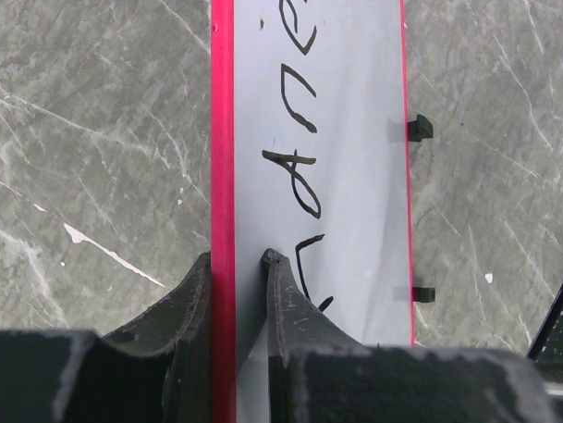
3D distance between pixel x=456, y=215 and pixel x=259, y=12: 31.7 cm
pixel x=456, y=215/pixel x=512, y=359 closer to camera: pixel x=512, y=359
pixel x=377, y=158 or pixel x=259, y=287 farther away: pixel x=377, y=158
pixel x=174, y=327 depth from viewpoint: 8.3 cm
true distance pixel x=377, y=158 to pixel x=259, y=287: 17.0 cm
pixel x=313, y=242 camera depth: 17.7 cm
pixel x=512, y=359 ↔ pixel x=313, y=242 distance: 14.2 cm
